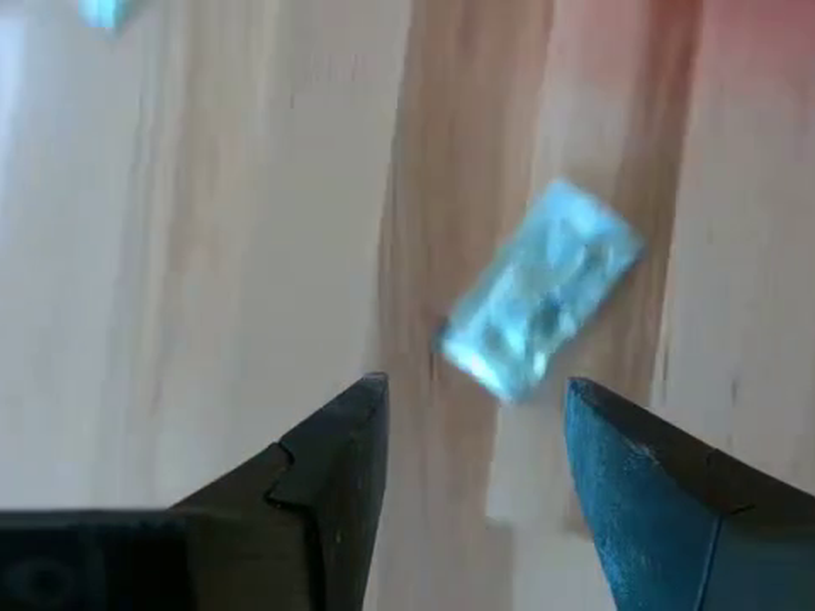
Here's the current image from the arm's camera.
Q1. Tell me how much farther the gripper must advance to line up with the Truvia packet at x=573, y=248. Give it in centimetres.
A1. 6.4

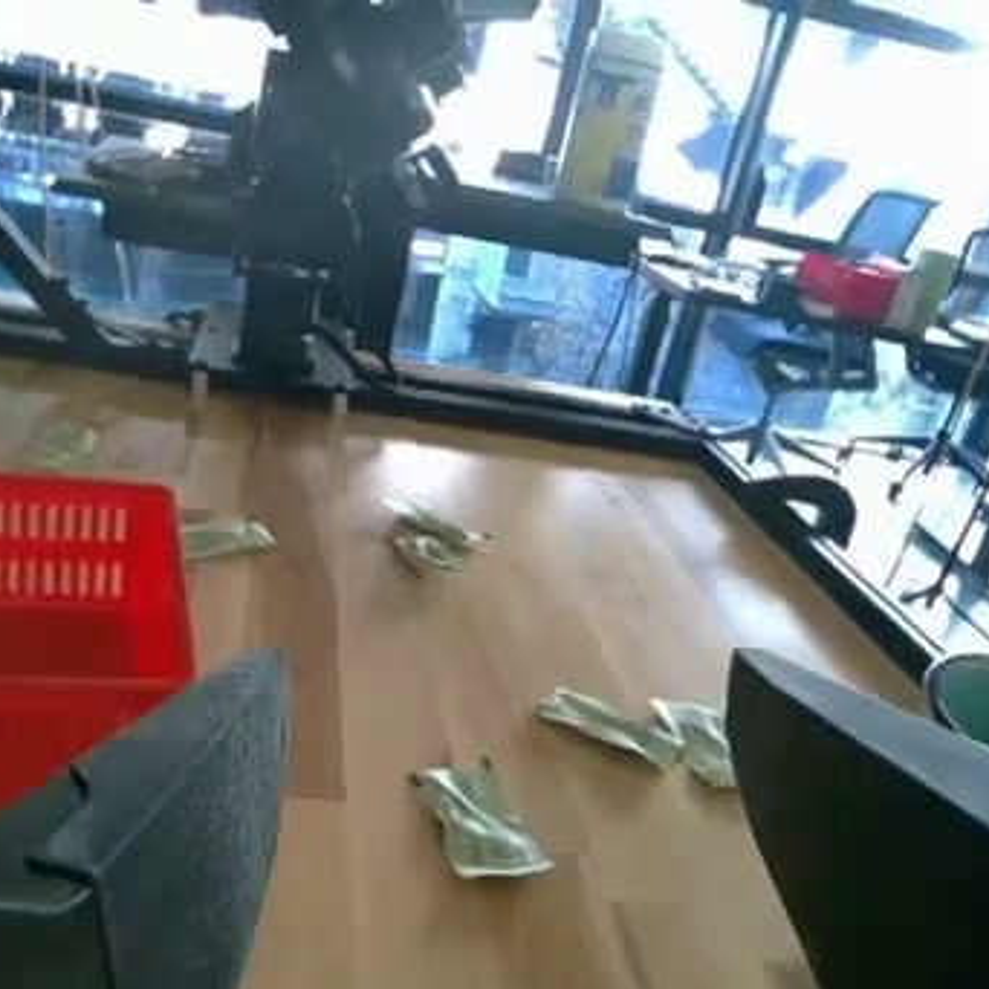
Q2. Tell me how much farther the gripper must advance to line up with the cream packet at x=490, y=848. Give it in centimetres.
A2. 17.2

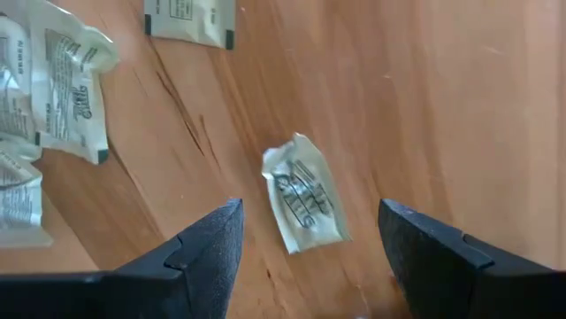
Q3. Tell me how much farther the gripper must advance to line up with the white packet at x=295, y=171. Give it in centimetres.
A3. 2.6

